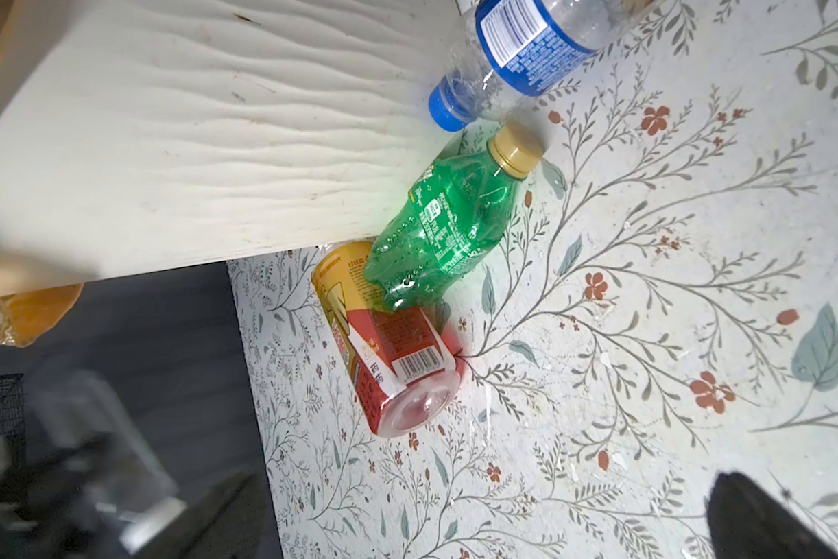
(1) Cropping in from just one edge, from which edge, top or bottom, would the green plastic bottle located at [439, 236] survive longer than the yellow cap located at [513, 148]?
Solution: top
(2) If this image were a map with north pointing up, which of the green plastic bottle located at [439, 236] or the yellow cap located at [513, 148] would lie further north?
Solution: the yellow cap
